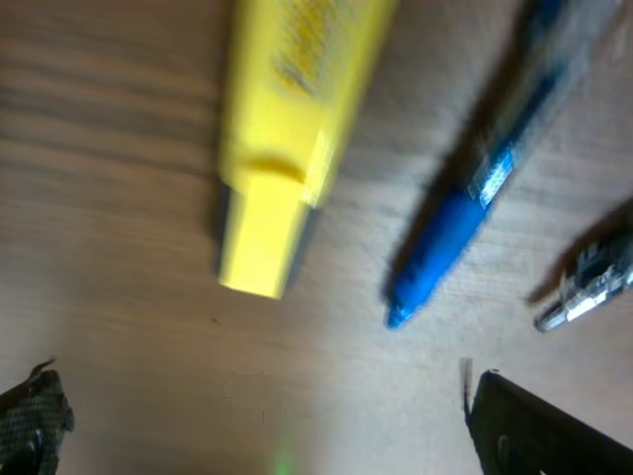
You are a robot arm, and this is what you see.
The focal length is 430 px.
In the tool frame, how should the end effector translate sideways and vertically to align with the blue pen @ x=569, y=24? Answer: 58 millimetres right, then 74 millimetres up
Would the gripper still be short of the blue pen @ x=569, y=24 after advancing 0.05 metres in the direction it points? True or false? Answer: false
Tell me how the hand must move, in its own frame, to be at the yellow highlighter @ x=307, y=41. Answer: 7 millimetres right, then 71 millimetres up, then 14 millimetres forward
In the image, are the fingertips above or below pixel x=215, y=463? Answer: above
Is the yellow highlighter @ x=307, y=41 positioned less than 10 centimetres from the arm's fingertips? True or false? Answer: true
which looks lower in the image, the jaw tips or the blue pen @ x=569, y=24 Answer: the jaw tips
